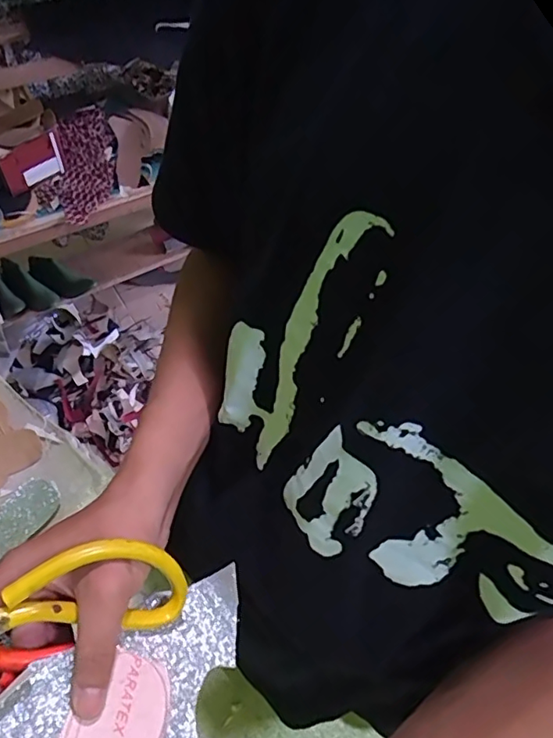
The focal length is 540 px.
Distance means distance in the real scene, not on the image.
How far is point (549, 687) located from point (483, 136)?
0.295 metres

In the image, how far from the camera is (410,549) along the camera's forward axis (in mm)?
316

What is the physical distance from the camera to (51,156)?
1.116 metres

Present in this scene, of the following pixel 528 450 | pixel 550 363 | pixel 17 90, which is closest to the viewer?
pixel 550 363

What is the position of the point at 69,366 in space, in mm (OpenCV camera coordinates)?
(-664, -5, 1609)

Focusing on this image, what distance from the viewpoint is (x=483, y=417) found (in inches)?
9.58

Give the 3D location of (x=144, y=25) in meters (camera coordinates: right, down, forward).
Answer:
(-0.297, -0.737, 1.145)

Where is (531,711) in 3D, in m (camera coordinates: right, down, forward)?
(0.132, 0.186, 0.316)

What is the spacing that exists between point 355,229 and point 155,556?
0.199 m

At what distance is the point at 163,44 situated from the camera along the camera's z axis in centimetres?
111.7

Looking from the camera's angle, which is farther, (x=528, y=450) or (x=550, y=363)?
(x=528, y=450)

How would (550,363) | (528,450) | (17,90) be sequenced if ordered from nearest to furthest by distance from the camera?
(550,363) → (528,450) → (17,90)

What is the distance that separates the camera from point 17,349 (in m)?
1.639

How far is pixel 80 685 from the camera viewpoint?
0.257 meters

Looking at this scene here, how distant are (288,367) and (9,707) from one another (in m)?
0.231

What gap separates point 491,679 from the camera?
329 mm

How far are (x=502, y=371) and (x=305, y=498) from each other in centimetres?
13.2

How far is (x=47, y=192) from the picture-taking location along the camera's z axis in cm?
111.2

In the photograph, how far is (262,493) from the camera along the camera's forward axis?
14.15 inches

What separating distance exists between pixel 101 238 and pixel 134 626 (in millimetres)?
1714

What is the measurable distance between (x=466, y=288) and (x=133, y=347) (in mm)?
1577
